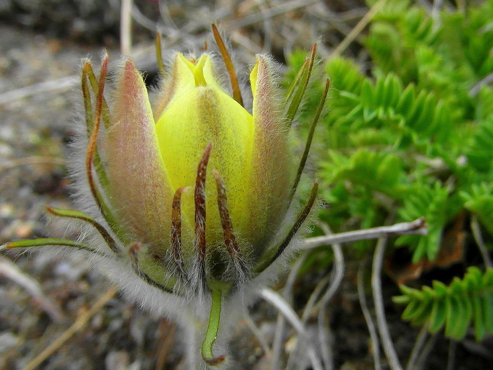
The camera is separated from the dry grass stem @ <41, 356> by 0.114 metres.
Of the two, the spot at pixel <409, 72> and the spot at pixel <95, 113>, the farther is the spot at pixel <409, 72>.
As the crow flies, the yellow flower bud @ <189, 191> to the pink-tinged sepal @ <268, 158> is 0.010 metres.
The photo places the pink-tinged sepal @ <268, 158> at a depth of 0.076 metres.
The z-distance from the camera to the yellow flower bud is 0.074 metres.
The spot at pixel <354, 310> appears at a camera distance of 0.124 metres.
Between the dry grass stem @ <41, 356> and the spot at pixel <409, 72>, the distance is 0.094 metres.
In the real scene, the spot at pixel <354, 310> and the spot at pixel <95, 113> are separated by 0.067 metres, point to point.
